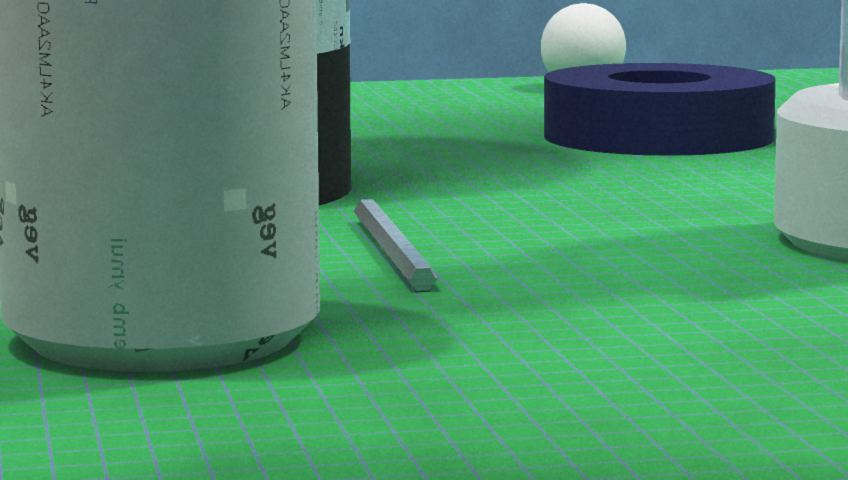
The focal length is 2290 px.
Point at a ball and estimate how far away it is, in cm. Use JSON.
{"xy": [582, 38], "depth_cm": 80.7}
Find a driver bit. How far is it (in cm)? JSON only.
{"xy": [396, 246], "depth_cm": 51.9}
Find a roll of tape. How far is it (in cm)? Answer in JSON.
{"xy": [660, 110], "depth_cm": 67.5}
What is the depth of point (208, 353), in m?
0.429
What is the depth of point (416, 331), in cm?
46.2
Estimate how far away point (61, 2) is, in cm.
41.4
